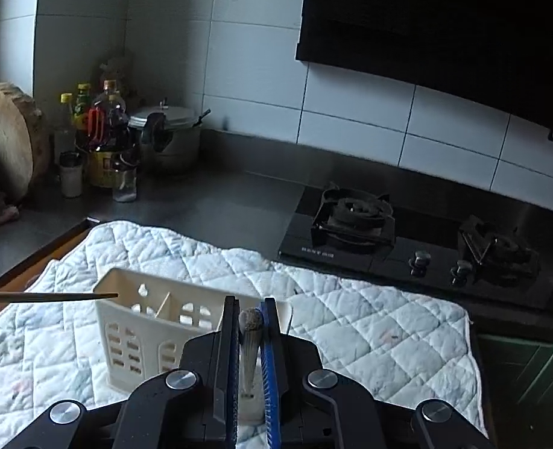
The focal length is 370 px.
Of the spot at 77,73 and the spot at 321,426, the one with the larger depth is the spot at 77,73.
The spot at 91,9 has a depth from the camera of 888 mm.
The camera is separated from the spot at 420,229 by 996 mm.
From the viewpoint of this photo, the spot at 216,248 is 717 mm away.
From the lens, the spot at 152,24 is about 1069 mm away.
